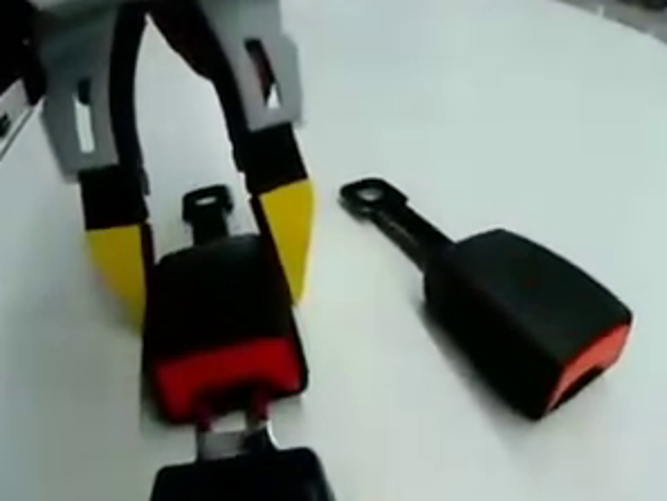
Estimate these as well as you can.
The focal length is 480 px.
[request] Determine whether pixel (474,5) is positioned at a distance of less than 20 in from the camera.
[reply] no
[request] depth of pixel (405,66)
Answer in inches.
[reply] 17.8 in
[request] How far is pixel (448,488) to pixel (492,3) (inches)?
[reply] 38.8 in
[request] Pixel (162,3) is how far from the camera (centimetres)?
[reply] 15.7 cm
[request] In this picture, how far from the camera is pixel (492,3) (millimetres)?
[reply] 856 mm
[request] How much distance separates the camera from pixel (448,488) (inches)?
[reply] 5.0 in
